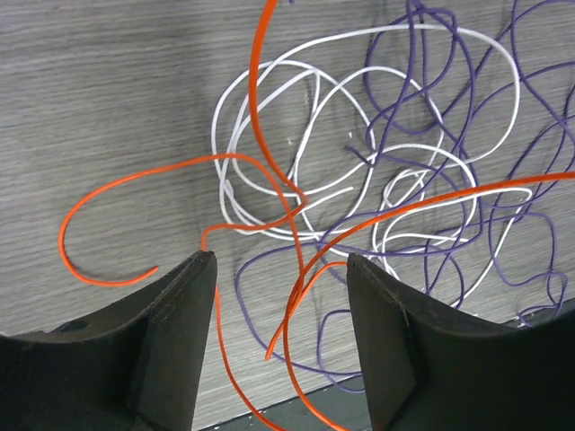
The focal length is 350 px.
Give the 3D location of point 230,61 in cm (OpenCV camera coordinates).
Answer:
(-2.7, -7.1, 16.1)

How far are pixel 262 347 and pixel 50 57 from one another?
7.13 inches

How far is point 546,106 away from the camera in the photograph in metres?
0.188

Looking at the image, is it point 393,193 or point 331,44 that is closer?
point 331,44

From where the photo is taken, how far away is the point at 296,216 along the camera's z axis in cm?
19.7

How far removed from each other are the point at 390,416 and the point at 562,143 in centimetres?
23.9

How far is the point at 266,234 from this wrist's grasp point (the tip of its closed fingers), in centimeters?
4.8

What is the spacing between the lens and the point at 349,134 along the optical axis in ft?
0.624

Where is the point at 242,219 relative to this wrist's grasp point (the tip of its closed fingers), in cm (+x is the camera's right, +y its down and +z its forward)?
(-2.1, -1.7, 3.6)

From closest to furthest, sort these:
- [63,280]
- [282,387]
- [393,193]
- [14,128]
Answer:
[14,128] < [63,280] < [393,193] < [282,387]

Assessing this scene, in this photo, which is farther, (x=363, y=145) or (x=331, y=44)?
(x=363, y=145)

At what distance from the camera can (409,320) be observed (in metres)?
0.077

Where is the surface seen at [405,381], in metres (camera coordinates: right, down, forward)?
(0.026, 0.036, 0.076)

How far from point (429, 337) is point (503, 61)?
0.206 m

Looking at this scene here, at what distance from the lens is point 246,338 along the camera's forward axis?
0.706 ft

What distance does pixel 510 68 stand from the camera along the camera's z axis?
8.16 inches

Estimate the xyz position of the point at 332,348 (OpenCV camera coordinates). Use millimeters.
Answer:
(30, 89, 239)

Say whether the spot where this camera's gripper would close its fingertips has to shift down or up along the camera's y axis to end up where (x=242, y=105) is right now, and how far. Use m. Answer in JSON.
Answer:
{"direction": "up", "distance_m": 0.068}

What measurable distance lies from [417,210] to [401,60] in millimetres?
84

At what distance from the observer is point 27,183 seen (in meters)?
0.153

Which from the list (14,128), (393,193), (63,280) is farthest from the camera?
(393,193)

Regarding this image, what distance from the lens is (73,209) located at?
0.161 meters

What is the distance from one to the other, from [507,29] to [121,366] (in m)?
0.244

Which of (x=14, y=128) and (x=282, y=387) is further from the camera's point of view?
(x=282, y=387)

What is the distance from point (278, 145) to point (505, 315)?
0.239m

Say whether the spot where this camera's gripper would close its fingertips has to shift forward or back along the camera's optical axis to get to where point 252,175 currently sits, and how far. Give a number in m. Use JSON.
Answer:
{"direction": "forward", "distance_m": 0.032}

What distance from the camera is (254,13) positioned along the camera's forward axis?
0.157 metres
